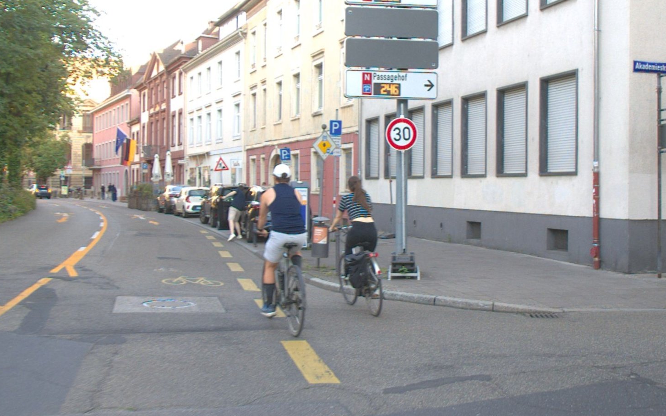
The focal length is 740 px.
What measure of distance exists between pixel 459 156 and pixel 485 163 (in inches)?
45.7

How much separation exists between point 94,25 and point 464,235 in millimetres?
15374

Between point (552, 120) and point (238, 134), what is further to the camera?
point (238, 134)

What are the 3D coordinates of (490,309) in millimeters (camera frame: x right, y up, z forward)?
(2223, -1369, 10450)

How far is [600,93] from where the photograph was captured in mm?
14117

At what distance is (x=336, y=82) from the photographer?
29.6 m

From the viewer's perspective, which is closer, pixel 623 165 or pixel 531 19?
pixel 623 165

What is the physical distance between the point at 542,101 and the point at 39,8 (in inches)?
747

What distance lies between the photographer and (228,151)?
47246 millimetres

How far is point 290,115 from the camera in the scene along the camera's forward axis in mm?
35435

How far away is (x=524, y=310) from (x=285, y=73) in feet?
88.6

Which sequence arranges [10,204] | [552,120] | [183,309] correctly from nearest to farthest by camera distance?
[183,309], [552,120], [10,204]

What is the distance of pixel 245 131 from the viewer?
4374cm

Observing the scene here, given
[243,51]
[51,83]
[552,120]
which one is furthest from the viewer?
[243,51]

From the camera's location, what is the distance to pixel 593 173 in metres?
14.5

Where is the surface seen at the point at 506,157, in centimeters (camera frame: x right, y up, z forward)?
(418, 115, 1778)

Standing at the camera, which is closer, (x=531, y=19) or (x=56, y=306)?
(x=56, y=306)

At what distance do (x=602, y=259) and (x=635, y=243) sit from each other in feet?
2.24

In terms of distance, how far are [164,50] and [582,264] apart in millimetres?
57219

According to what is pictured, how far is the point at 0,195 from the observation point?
2663cm

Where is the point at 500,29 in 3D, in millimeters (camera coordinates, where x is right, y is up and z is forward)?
(4061, 4114, 17715)

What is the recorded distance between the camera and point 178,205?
3932 centimetres

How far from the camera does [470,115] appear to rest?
19.5m
